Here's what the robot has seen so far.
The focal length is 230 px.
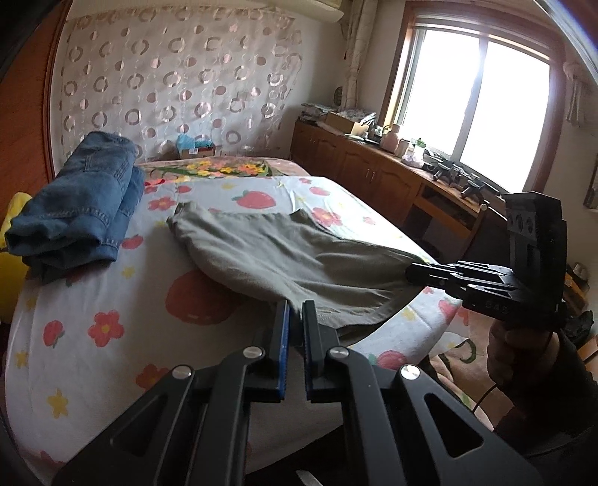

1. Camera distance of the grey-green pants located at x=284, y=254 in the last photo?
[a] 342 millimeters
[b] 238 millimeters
b
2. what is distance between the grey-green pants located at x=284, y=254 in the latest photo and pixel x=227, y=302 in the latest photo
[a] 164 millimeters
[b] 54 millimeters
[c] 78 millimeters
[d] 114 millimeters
c
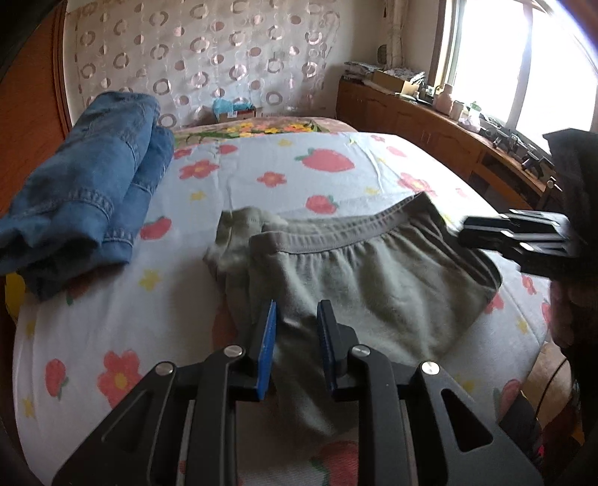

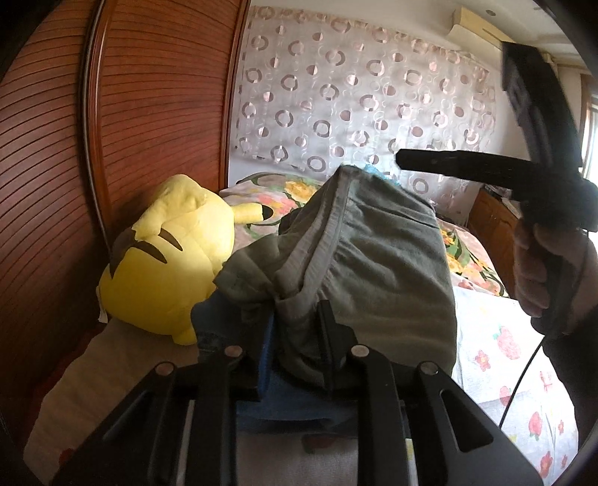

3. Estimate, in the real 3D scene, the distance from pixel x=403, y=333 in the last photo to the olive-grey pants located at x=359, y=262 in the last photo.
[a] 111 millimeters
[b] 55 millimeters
b
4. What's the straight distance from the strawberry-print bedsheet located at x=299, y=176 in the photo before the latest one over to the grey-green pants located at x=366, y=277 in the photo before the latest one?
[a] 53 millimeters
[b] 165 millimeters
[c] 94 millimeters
b
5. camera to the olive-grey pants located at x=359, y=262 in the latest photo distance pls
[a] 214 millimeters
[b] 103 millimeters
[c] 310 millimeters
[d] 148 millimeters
d
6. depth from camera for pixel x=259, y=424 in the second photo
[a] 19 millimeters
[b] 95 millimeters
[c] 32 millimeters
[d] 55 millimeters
b
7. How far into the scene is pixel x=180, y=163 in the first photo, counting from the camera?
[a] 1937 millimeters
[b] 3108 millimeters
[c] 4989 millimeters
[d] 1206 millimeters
d
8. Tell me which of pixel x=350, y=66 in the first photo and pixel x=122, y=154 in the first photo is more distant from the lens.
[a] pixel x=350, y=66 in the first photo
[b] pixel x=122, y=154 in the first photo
a
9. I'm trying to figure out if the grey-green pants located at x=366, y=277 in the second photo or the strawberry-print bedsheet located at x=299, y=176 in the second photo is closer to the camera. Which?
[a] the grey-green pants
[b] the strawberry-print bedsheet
a
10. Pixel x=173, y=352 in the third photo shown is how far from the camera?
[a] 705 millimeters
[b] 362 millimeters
b
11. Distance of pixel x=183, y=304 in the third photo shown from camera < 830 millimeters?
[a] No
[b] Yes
b
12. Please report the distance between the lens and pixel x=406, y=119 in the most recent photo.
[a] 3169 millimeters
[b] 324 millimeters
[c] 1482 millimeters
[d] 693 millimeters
c
